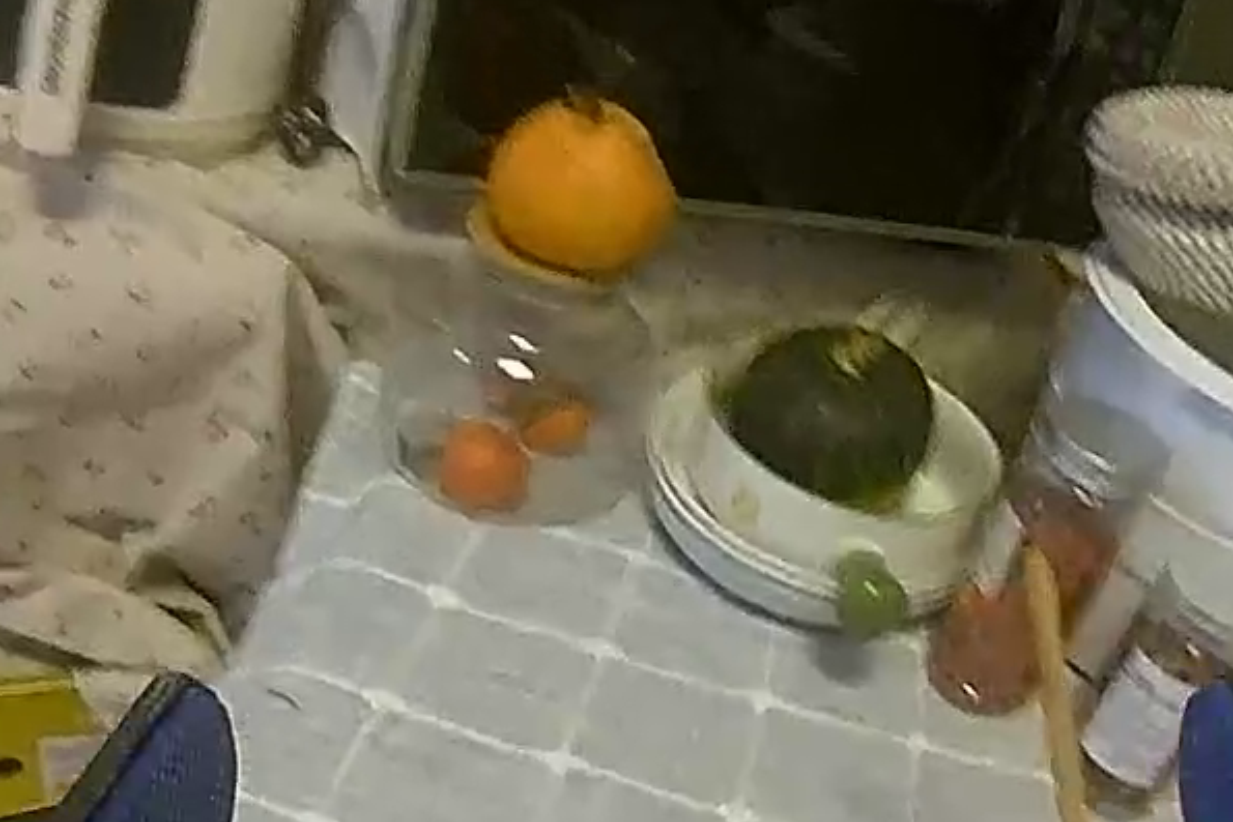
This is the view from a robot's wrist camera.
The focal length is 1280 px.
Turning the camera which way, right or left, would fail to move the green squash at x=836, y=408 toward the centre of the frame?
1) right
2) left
2
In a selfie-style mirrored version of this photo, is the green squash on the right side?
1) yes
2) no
2
